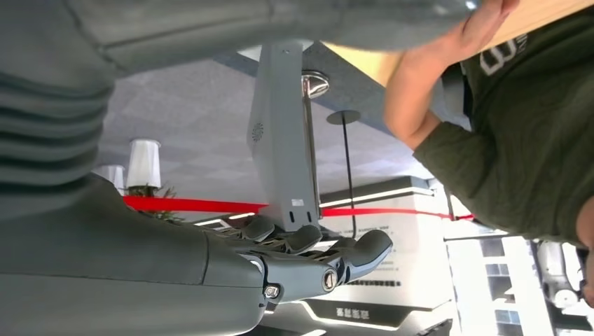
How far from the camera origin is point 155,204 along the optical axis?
142.5 cm

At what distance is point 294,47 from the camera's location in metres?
1.86
